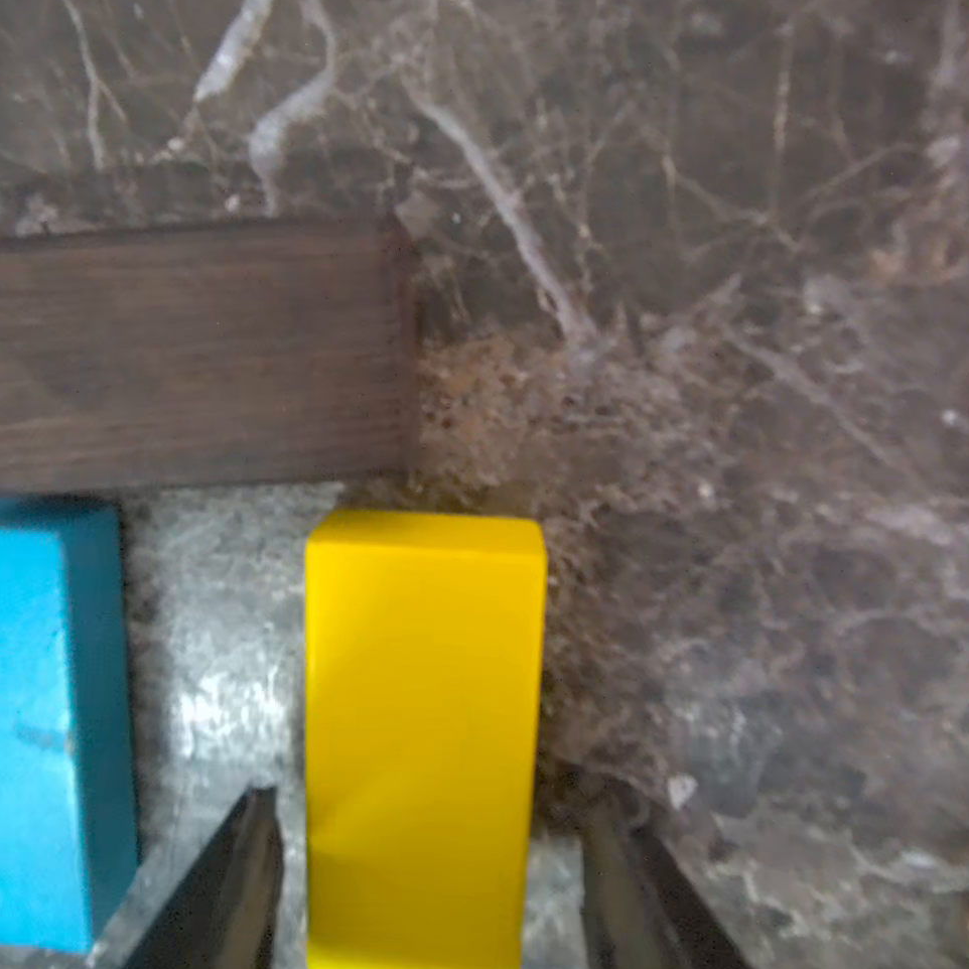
> sideways + vertical offset from gripper axis to the yellow block near <426, 676>
In meters, please. Answer in JSON. Count right and up as positive.
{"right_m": -0.001, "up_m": 0.026}
